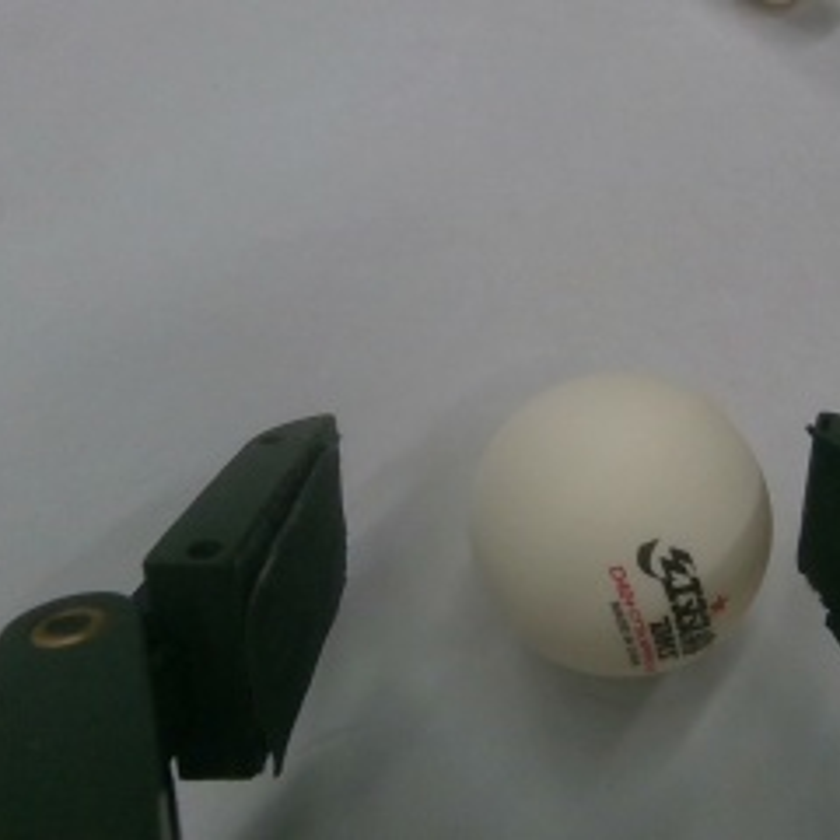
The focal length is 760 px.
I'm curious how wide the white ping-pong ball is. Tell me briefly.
Maybe 3.1 centimetres.
